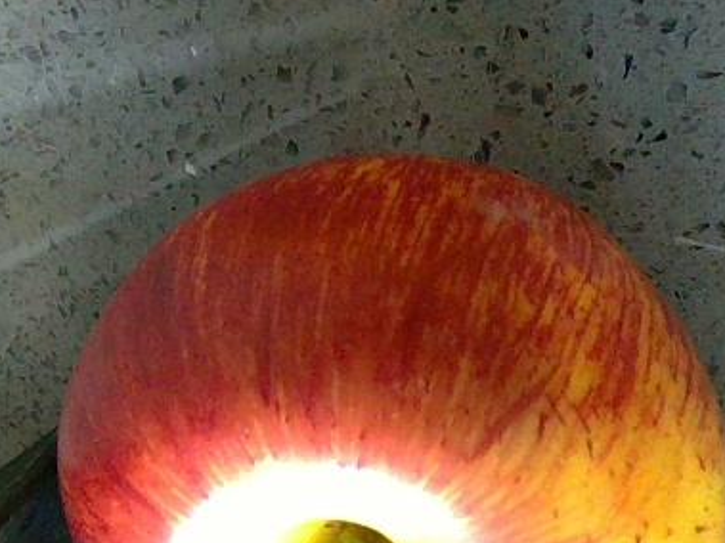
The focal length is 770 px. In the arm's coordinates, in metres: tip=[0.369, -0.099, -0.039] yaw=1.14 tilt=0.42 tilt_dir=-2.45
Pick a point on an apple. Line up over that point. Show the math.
Apple: pixel (396, 465)
Where the gripper would land: (396, 444)
Error right in the image ≈ 0.009 m
Error up in the image ≈ 0.019 m, ignoring height (the point only appears below the landing spot because of the viewpoint)
Image right, in the arm's axes = (cos(yaw), sin(yaw)) = (cos(1.14), sin(1.14)) = (0.418, 0.909)
Image up, in the arm's axes = (-sin(yaw), cos(yaw)) = (-0.909, 0.418)
Move = error right × image right + error up × image up = 0.009 × (0.418, 0.909) + 0.019 × (-0.909, 0.418) = (-0.014, 0.016) m
Goal = tip + move = (0.369, -0.099) + (-0.014, 0.016) = (0.355, -0.083) m
Length of the move = √((-0.014)² + 0.016²) = 0.021 m
Lined up before moving (within 0.02 m)? 0.021 ≥ 0.02, so no
